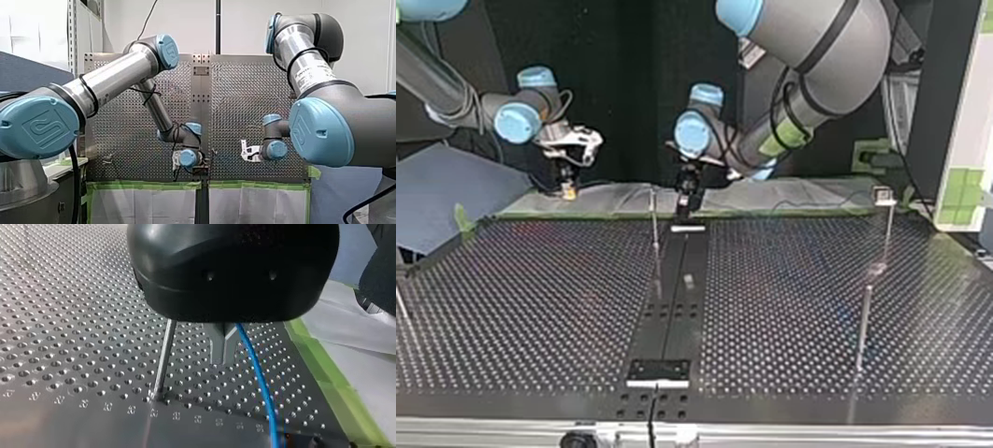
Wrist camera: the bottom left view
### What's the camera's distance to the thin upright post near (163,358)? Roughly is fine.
247 mm

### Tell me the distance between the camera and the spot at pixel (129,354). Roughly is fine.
314 mm

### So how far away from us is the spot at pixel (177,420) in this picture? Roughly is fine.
252 mm

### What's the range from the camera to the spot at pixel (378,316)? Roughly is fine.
737 mm

